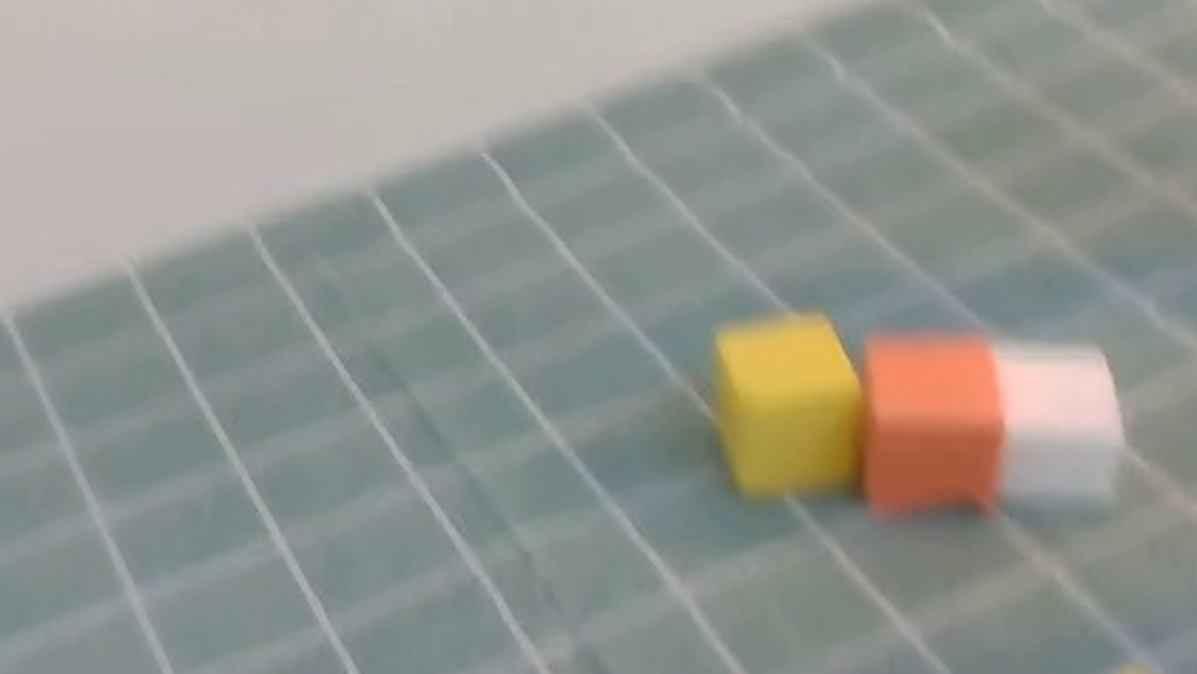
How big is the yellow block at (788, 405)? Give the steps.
True size ≈ 5.4 cm
Opposite edges: (788, 317), (788, 490)
Size in the image = 490 - 317 = 173 px
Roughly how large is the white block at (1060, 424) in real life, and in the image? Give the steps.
True size ≈ 4.6 cm
Opposite edges: (1059, 347), (1062, 500)
Size in the image = sqrt((1062 - 1059)^2 + (500 - 347)^2) = 153 px
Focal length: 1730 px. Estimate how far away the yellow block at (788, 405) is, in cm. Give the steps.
Distance = focal length * true size / size in the image = 1730 * 5.4 / 173 = 54.0 cm
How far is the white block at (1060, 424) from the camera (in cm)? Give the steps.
Distance = focal length * true size / size in the image = 1730 * 4.6 / 153 = 52.0 cm
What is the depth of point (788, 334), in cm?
53.4
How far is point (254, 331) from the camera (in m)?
0.647
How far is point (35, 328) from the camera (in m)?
0.664
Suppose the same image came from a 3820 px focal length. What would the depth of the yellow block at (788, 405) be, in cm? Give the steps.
Distance = focal length * true size / size in the image = 3820 * 5.4 / 173 = 119.2 cm
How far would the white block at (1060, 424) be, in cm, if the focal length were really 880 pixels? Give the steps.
Distance = focal length * true size / size in the image = 880 * 4.6 / 153 = 26.5 cm
